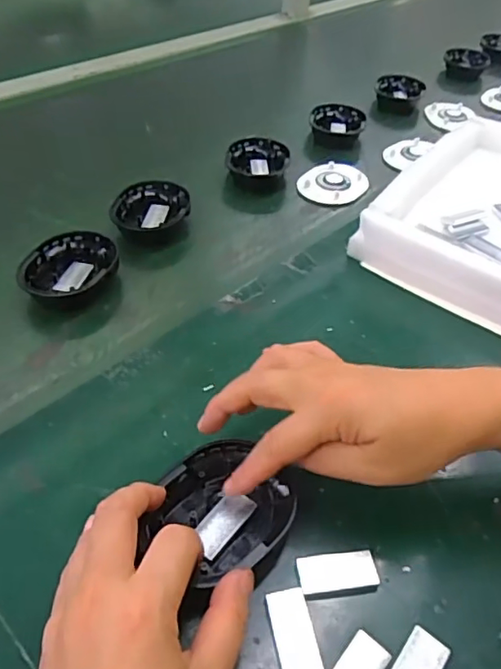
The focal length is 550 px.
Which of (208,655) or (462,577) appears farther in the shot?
(462,577)

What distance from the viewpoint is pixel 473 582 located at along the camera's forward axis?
12.02 inches

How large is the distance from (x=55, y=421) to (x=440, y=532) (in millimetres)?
253

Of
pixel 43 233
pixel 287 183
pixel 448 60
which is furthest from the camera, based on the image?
pixel 448 60

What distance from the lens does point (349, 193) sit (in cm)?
60.9

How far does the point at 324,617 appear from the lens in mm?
286

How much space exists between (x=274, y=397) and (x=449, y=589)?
141 mm

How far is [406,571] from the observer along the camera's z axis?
1.012 ft

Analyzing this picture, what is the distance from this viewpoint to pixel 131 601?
0.752ft

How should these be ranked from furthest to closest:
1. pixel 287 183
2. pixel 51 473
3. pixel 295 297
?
1. pixel 287 183
2. pixel 295 297
3. pixel 51 473

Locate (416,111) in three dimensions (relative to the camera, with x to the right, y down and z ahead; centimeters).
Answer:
(23.5, -31.5, 77.9)

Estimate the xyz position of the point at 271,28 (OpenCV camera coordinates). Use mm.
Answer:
(38, -556, 1002)

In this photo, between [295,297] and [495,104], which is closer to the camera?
[295,297]

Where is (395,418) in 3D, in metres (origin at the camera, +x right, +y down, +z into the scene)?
(0.074, 0.043, 0.283)

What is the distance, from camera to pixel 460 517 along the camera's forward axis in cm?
33.5

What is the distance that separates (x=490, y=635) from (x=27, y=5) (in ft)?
4.285

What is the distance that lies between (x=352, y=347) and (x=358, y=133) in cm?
36.7

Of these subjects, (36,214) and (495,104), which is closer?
(36,214)

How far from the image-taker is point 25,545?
1.024ft

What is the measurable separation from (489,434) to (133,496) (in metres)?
0.182

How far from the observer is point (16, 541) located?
31.3cm

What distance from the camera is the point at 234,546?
12.12 inches

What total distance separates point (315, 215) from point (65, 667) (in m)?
0.463
